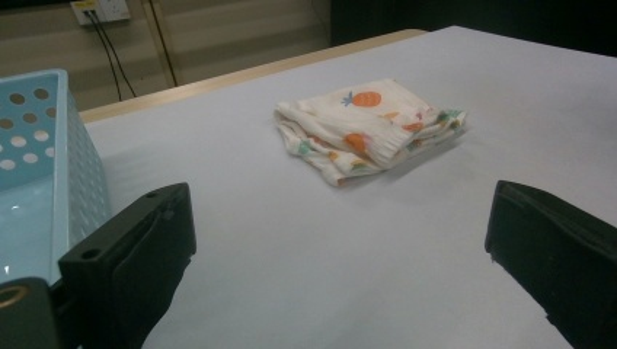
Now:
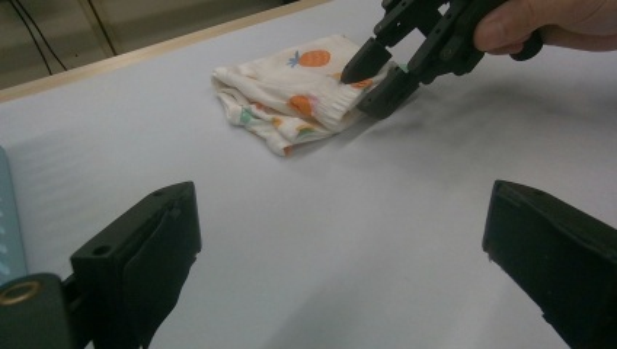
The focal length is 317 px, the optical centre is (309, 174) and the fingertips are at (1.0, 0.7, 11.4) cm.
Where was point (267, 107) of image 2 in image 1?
[324, 142]
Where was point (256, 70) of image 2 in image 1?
[314, 107]
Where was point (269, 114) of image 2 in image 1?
[326, 147]
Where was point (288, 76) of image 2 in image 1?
[343, 114]
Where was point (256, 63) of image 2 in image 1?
[314, 100]
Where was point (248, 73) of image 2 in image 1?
[306, 109]
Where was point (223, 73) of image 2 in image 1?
[285, 108]
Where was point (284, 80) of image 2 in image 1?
[339, 118]
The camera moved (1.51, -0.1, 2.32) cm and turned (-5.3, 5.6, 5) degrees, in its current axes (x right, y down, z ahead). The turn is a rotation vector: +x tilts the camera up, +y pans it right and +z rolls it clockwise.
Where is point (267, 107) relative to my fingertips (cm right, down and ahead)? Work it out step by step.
Match in image 1: (324, 142)
Lens distortion: small
Without the rotation = (324, 142) rotated by (5.3, -5.6, -5) degrees = (289, 112)
Parallax in x = 289 - 267 = 22 px
Pixels from centre = 289 - 309 = -20 px
Depth = (focal length * move right - pixels from centre * move ahead) / parallax = (317 * 1.51 - (-20) * 2.32) / 22 = (478.67 - (-46.4)) / 22 = 525.07 / 22 = 23.9 cm
Right of the camera = (x - centre x) * depth / focal length = (267 - 309) * 23.9 / 317 = -3.2 cm
Down from the camera = (y - centre y) * depth / focal length = (107 - 174) * 23.9 / 317 = -5.1 cm
Offset = (right, down, depth) - fingertips = (-3.2, -5.1, 23.9) - (1.0, 0.7, 11.4) = (-4.2, -5.8, 12.5) cm
Would closing now pinch that exact spot? no
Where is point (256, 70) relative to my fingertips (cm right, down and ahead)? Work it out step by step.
Match in image 1: (314, 107)
Lens distortion: small
Without the rotation = (314, 107) rotated by (5.3, -5.6, -5) degrees = (275, 77)
Parallax in x = 275 - 256 = 19 px
Pixels from centre = 275 - 309 = -34 px
Depth = (focal length * move right - pixels from centre * move ahead) / parallax = (317 * 1.51 - (-34) * 2.32) / 19 = (478.67 - (-78.88)) / 19 = 557.55 / 19 = 29.3 cm
Right of the camera = (x - centre x) * depth / focal length = (256 - 309) * 29.3 / 317 = -4.9 cm
Down from the camera = (y - centre y) * depth / focal length = (70 - 174) * 29.3 / 317 = -9.6 cm
Offset = (right, down, depth) - fingertips = (-4.9, -9.6, 29.3) - (1.0, 0.7, 11.4) = (-5.9, -10.3, 17.9) cm
Would closing now pinch that exact spot? no
